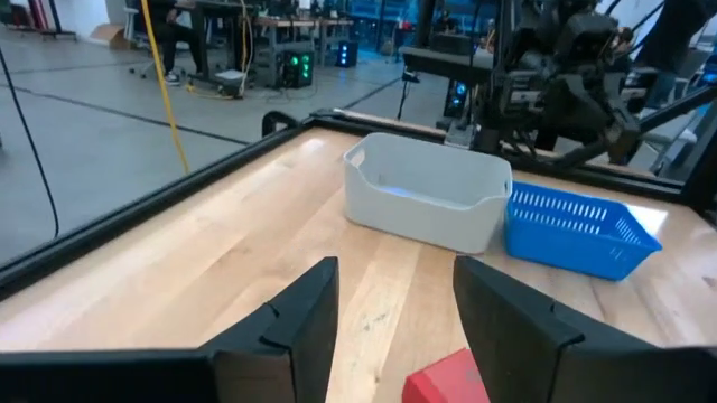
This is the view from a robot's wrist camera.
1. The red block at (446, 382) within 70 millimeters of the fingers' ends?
no
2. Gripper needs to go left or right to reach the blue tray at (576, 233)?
right
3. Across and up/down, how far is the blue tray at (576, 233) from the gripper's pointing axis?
21.7 centimeters right; 10.4 centimeters down
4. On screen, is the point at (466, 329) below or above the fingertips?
below
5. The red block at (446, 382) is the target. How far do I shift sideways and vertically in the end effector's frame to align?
4.6 centimeters right; 13.6 centimeters down
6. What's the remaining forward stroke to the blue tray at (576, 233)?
25.4 centimeters
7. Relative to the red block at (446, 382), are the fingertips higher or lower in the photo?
higher
